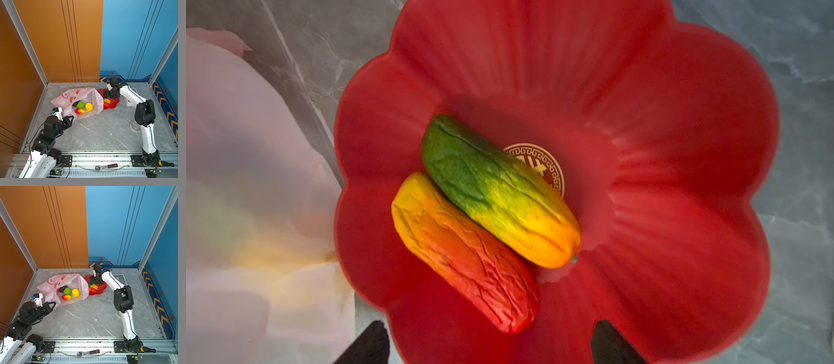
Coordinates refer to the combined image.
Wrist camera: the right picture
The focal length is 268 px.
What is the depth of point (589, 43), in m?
0.156
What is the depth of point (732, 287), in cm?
13.0
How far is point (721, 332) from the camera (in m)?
0.130
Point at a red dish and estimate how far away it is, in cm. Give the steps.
Location: (678, 137)
Edges: (345, 188), (759, 188)
Size in pixels = 759 - 345 = 414 px
Actual size ≈ 23.8 cm
Distance = focal length · actual size / size in pixels = 268 · 23.8 / 414 = 15.4 cm
